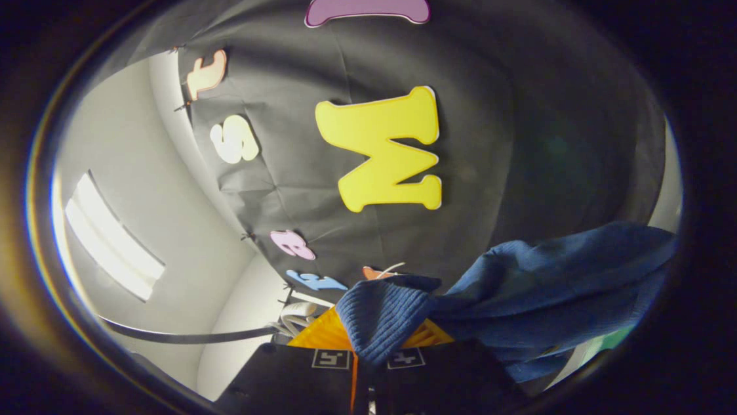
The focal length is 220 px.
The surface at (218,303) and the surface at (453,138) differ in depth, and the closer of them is the surface at (453,138).
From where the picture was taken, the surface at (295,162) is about 23 inches away.
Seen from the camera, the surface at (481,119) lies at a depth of 14 inches.
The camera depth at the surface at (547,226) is 17 inches.
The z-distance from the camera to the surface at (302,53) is 14 inches.
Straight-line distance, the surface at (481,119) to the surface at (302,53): 18 inches.
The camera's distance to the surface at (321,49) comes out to 14 inches.
